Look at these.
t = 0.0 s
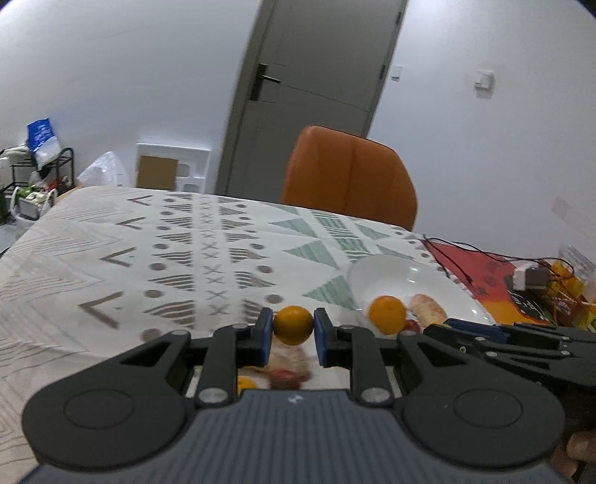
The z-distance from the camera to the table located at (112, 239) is 292 millimeters.
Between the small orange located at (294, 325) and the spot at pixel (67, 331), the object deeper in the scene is the spot at pixel (67, 331).
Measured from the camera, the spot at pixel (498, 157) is 797 millimeters away.
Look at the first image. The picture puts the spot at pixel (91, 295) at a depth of 207 millimeters.
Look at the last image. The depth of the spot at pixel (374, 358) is 79 millimeters.
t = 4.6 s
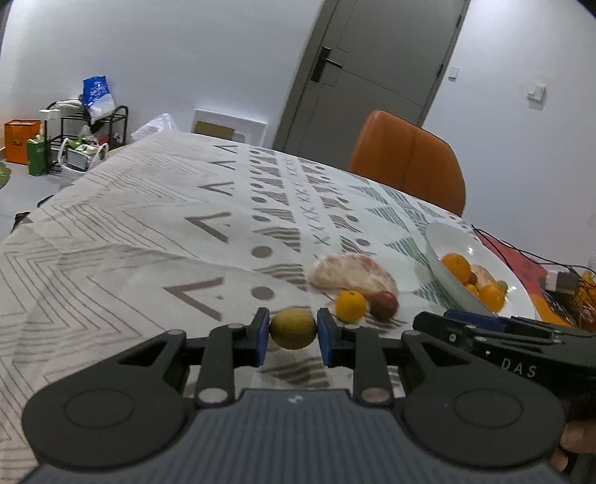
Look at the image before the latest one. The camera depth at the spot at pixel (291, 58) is 1335 millimeters.
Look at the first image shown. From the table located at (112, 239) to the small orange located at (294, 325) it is 282 millimeters.
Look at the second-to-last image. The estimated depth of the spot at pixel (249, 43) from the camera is 1233 millimeters.
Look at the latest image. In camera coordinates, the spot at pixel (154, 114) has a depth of 1432 millimeters.
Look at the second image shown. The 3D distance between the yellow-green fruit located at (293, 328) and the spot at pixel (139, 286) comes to 115 millimeters.
